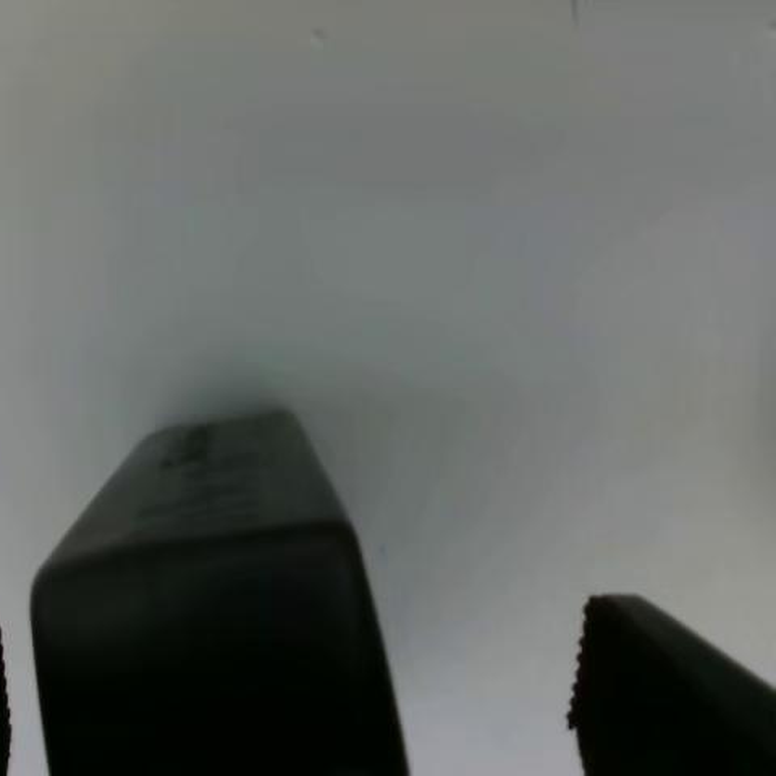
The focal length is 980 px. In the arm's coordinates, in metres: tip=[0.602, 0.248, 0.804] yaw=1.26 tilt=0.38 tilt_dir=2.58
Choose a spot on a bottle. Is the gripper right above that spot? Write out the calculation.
Bottle: pixel (212, 600)
Spot straight below the gripper: (294, 632)
Error right in the picture ≈ -0.011 m
Error up in the picture ≈ 0.010 m
Picture right, in the arm's axes = (cos(yaw), sin(yaw)) = (cos(1.26), sin(1.26)) = (0.306, 0.952)
Picture up, in the arm's axes = (-sin(yaw), cos(yaw)) = (-0.952, 0.306)
Move = error right × picture right + error up × picture up = -0.011 × (0.306, 0.952) + 0.010 × (-0.952, 0.306) = (-0.013, -0.007) m
Target = tip + move = (0.602, 0.248) + (-0.013, -0.007) = (0.589, 0.241) m
Distance to move = √((-0.013)² + (-0.007)²) = 0.015 m
Lined up (within 0.02 m)? 0.015 < 0.02, so yes
